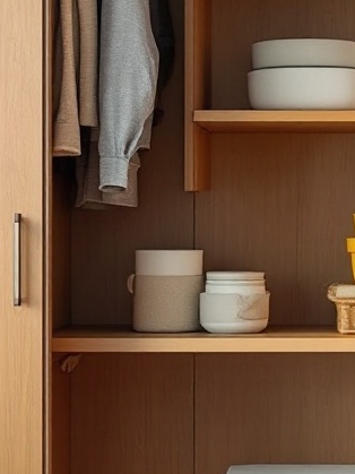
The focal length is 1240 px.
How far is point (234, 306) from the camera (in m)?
2.69
